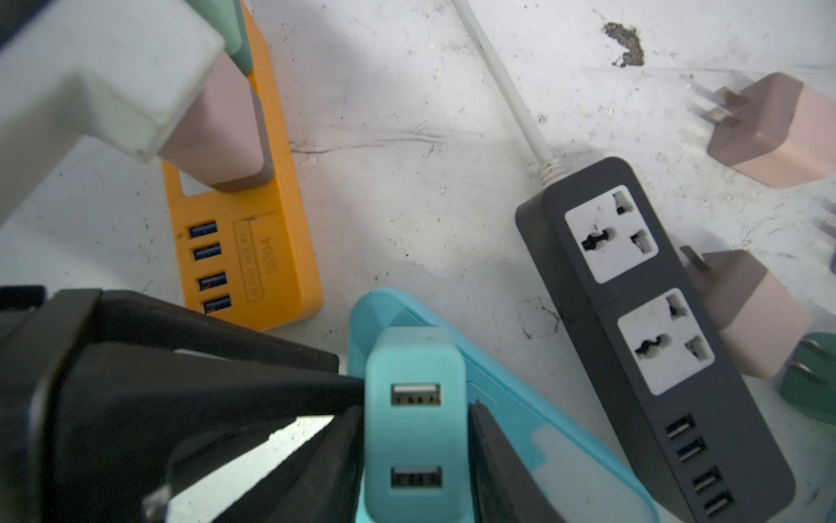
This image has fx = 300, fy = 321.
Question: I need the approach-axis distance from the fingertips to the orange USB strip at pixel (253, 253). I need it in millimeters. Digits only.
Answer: 53

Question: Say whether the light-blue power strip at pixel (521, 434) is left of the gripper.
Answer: No.

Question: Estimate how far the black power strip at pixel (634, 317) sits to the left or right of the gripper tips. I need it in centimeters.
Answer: right by 10.0

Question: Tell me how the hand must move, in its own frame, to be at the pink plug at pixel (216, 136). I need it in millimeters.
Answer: left by 62, up by 76 and forward by 40

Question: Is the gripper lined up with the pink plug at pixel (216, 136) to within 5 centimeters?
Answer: No.

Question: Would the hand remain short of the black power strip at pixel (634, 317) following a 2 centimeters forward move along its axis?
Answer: Yes.

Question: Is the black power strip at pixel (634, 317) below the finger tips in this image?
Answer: No.

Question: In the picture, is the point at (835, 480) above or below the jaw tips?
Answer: Below.

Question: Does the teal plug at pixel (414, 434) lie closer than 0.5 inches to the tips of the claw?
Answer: No.

